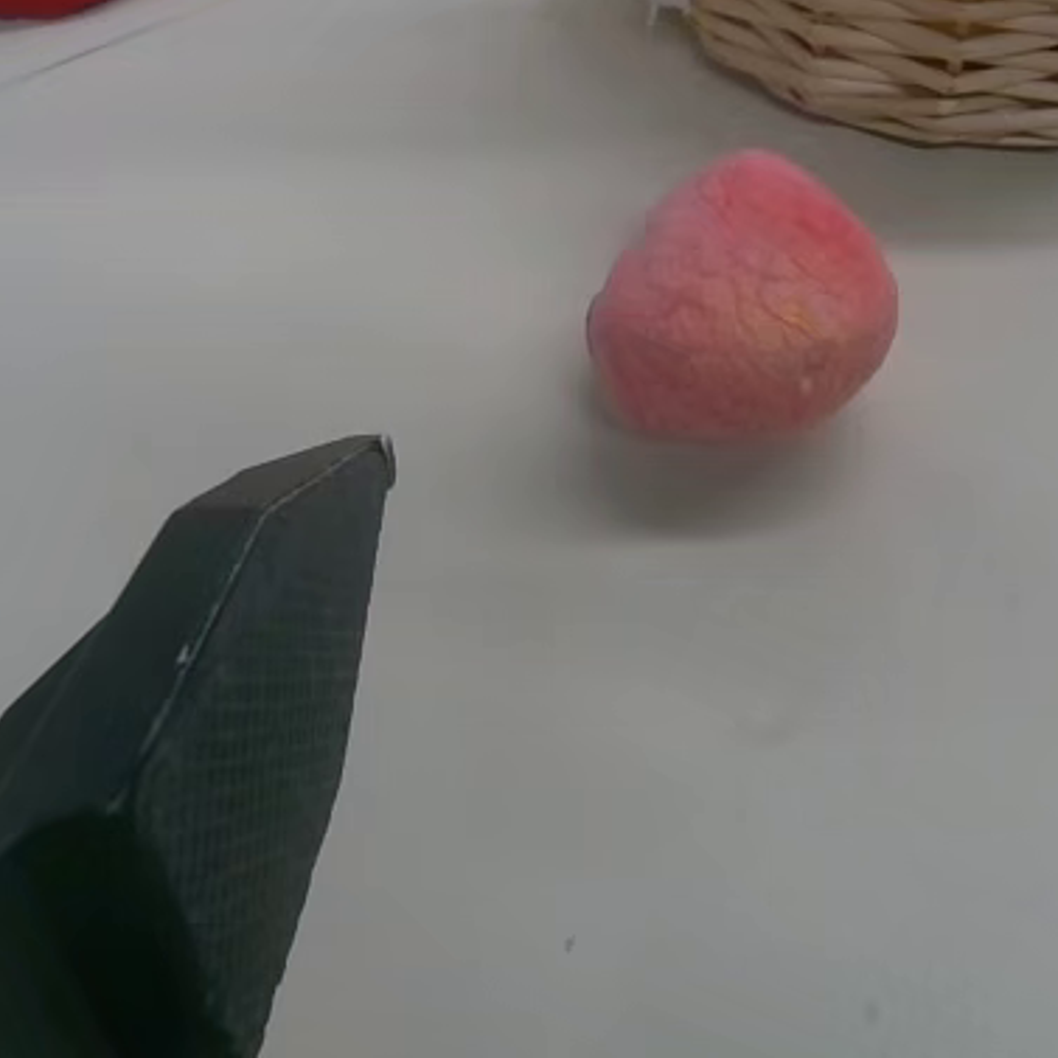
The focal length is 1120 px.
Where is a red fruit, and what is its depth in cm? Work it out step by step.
Position in the image: (742, 315)
Opposite edges: (630, 425), (847, 209)
Size in pixels = √((847 - 630)² + (425 - 209)²) = 306 px
True size ≈ 5.9 cm
Distance = focal length × true size / size in pixels = 1120 × 5.9 / 306 = 21.6 cm
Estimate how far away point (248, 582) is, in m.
0.068
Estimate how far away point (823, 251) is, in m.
0.207
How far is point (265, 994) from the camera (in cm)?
6.8
